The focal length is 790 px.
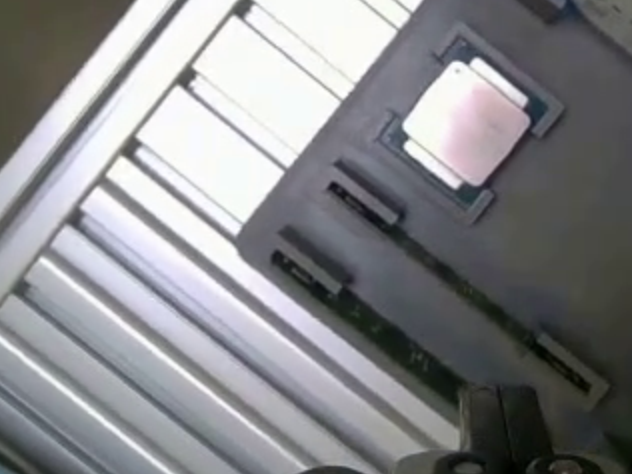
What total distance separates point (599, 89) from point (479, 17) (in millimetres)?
60

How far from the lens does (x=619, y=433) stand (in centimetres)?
33.2

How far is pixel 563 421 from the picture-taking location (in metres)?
0.336

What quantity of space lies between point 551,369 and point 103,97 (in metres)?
0.227

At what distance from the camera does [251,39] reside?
34.9 cm

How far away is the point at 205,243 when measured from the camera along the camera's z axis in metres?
0.363

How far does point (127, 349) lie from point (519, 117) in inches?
7.97

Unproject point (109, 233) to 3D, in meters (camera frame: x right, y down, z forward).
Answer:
(-0.091, -0.003, 0.372)

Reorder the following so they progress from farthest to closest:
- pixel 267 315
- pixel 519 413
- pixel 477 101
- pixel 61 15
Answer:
1. pixel 61 15
2. pixel 267 315
3. pixel 477 101
4. pixel 519 413

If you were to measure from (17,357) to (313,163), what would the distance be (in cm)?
16.1

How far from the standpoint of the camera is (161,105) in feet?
1.180

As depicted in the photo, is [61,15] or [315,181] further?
[61,15]

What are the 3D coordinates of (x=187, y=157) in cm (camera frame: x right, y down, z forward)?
(-5.6, -3.6, 35.9)

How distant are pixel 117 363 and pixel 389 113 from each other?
0.554 feet

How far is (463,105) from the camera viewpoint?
315mm

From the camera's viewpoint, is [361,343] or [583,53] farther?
[361,343]

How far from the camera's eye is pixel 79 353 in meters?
0.378

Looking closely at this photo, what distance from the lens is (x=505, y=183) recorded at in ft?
1.079

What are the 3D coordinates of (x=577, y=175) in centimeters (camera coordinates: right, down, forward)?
(11.1, -2.6, 32.4)

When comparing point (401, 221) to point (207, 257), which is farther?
point (207, 257)

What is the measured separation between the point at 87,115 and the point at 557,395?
24.0cm

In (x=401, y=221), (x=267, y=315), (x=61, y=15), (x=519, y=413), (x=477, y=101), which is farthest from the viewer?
(x=61, y=15)

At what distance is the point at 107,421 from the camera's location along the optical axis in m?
0.379
